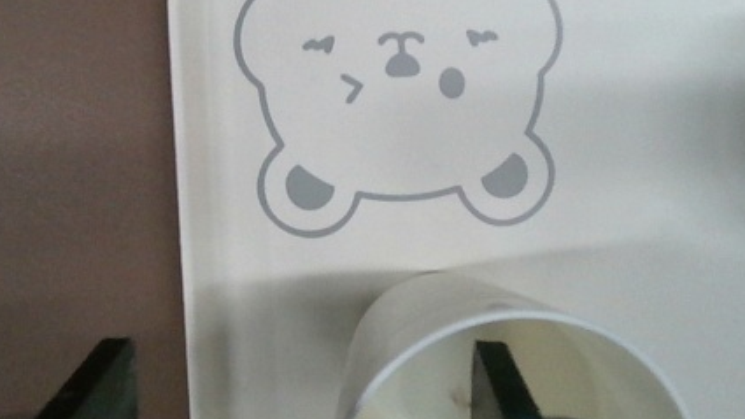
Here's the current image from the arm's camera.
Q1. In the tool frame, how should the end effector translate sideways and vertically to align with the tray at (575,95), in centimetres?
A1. right: 8.4cm and up: 6.8cm

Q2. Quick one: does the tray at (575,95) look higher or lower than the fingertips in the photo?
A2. higher

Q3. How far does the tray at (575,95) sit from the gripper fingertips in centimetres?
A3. 12.4cm

